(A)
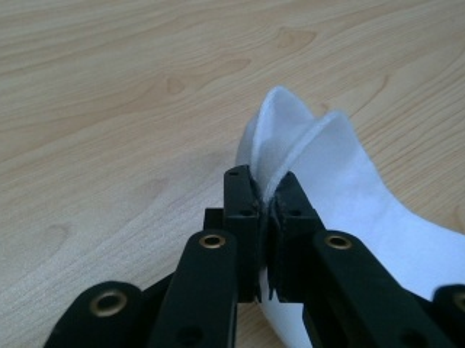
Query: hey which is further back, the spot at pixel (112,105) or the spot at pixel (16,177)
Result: When the spot at pixel (112,105) and the spot at pixel (16,177) are compared by camera distance, the farther is the spot at pixel (112,105).
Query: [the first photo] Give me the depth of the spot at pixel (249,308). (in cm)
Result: Seen from the camera, the spot at pixel (249,308) lies at a depth of 13.7 centimetres.
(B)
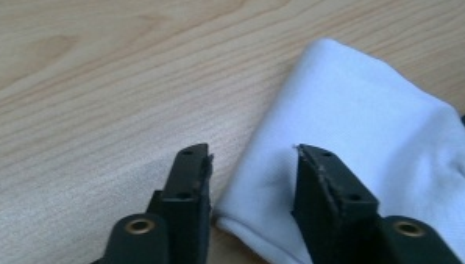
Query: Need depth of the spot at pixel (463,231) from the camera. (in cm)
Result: In this image, the depth of the spot at pixel (463,231) is roughly 9.2 centimetres.
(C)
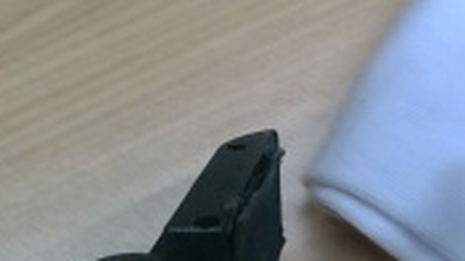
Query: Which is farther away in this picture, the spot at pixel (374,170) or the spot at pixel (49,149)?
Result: Comparing the spot at pixel (49,149) and the spot at pixel (374,170), the more distant object is the spot at pixel (49,149).
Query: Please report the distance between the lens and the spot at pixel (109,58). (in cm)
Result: The range from the camera to the spot at pixel (109,58) is 14.9 centimetres.
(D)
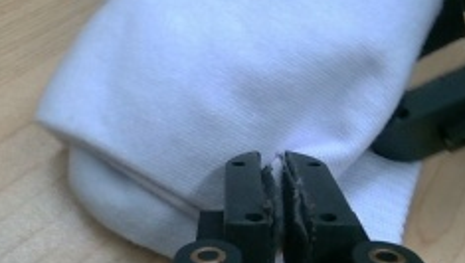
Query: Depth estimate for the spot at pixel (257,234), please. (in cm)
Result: Measured from the camera, the spot at pixel (257,234) is 7.1 centimetres away.
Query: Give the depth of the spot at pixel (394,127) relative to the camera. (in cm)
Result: The spot at pixel (394,127) has a depth from the camera of 10.8 centimetres.
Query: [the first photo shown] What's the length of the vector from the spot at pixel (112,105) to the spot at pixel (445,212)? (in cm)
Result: The segment joining the spot at pixel (112,105) and the spot at pixel (445,212) has a length of 19.9 centimetres.
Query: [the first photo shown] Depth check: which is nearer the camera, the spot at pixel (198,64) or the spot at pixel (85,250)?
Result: Of the spot at pixel (198,64) and the spot at pixel (85,250), nearest the camera position is the spot at pixel (85,250).
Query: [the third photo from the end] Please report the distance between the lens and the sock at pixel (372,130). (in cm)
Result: Looking through the camera, the sock at pixel (372,130) is about 11.2 centimetres away.
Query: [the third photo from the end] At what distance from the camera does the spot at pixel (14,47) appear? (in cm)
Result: Measured from the camera, the spot at pixel (14,47) is 12.0 centimetres away.
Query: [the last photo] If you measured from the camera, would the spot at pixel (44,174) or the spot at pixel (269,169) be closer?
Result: In the depth comparison of the spot at pixel (44,174) and the spot at pixel (269,169), the closer one is the spot at pixel (269,169).
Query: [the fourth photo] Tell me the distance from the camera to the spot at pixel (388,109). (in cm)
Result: In camera coordinates, the spot at pixel (388,109) has a depth of 9.5 centimetres.
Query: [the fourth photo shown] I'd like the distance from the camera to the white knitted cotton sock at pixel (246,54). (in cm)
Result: The white knitted cotton sock at pixel (246,54) has a depth from the camera of 9.1 centimetres.
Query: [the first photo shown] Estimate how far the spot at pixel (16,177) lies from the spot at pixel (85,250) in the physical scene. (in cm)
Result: The distance of the spot at pixel (85,250) from the spot at pixel (16,177) is about 5.3 centimetres.
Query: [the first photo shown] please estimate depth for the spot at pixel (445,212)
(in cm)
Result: The camera is separated from the spot at pixel (445,212) by 17.8 centimetres.
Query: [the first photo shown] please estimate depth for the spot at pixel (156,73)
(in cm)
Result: Seen from the camera, the spot at pixel (156,73) lies at a depth of 20.1 centimetres.
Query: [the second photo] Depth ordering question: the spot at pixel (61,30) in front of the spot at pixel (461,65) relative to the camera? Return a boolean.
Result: True
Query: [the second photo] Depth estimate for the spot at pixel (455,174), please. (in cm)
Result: The estimated depth of the spot at pixel (455,174) from the camera is 9.8 centimetres.
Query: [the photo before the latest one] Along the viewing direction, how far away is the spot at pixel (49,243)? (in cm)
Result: Seen from the camera, the spot at pixel (49,243) lies at a depth of 12.7 centimetres.
